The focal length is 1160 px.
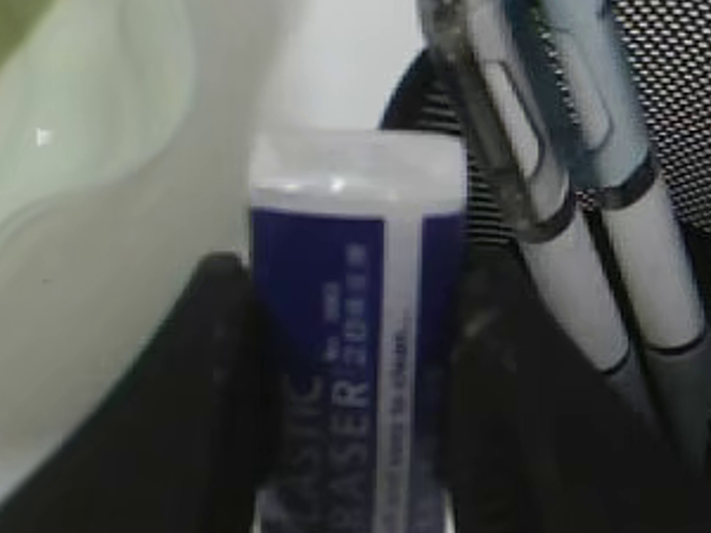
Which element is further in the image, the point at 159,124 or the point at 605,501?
the point at 159,124

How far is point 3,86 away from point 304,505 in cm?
20.9

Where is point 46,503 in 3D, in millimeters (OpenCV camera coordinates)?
(-20, 15, 79)

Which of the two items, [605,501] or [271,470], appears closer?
[605,501]

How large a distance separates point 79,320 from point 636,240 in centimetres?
13.8

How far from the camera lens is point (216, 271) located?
0.115 metres

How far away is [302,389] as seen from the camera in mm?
112

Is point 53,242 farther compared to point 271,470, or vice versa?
point 53,242

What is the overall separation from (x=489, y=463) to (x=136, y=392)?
0.028m

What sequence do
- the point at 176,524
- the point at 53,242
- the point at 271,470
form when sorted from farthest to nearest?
1. the point at 53,242
2. the point at 271,470
3. the point at 176,524

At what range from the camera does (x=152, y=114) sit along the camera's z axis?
0.276 metres

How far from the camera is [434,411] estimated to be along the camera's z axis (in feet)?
0.379

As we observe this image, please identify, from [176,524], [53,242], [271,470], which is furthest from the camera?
[53,242]

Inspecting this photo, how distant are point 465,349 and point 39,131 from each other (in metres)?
0.203

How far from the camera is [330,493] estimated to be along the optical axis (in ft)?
0.391

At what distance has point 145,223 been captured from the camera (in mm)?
269

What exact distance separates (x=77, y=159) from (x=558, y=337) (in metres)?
0.197

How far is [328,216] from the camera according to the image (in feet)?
0.344

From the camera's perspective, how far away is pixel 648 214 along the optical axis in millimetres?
168

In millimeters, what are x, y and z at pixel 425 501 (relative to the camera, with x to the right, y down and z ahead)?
(7, 23, 122)

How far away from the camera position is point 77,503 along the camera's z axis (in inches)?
3.09

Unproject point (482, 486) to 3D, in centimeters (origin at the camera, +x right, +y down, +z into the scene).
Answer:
(1.1, 1.8, 10.0)
